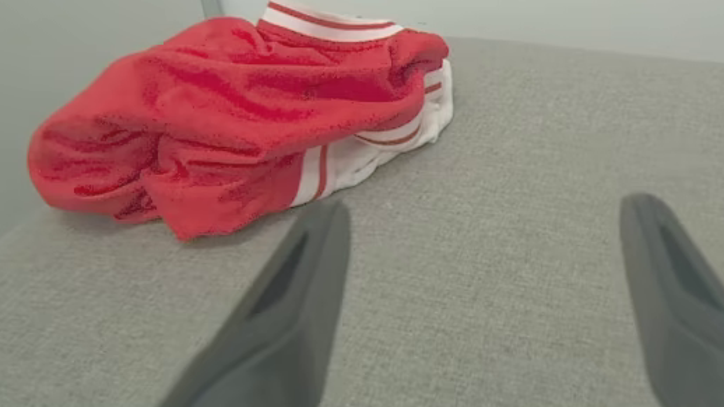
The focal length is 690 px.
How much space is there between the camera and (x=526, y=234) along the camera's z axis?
306mm

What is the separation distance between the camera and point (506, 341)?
0.259 m

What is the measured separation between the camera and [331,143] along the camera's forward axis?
0.349 metres

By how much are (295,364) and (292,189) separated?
262 millimetres

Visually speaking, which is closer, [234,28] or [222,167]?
[222,167]

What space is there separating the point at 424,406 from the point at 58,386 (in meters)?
0.141

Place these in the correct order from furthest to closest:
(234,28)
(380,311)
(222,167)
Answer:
(234,28), (222,167), (380,311)

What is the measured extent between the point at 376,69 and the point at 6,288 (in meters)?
0.197

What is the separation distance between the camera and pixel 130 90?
1.088 ft

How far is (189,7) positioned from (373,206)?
0.607 m

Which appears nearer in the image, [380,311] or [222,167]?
[380,311]

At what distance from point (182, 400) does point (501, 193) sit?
0.272 m

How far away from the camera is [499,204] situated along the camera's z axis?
1.076 feet

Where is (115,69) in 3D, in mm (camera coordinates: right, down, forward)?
(-111, -62, 344)

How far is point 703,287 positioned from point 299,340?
0.049 metres

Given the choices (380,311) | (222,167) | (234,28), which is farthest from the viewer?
(234,28)

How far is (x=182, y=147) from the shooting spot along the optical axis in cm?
32.8

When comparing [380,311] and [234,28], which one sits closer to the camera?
[380,311]

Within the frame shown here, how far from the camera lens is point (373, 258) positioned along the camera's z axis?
1.026 feet

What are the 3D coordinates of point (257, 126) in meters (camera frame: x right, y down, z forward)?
(-0.045, -0.035, 0.321)

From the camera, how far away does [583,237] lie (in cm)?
29.8

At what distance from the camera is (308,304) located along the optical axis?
0.090 metres

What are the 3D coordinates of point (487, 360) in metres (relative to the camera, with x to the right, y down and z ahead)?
(0.046, 0.058, 0.255)
